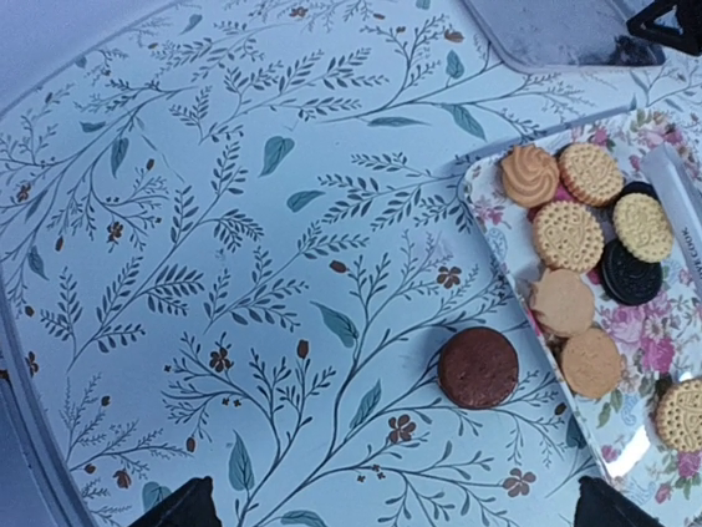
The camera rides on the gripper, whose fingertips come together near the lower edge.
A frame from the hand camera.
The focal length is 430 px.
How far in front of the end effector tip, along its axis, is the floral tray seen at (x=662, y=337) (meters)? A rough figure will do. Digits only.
0.15
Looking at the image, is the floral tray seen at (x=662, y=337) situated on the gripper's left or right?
right
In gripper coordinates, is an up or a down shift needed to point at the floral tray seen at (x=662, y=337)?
down
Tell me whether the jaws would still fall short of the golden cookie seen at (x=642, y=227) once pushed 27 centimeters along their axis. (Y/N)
N
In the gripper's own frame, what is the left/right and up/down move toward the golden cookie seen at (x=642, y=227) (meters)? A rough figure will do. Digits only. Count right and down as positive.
(0.16, -0.02)
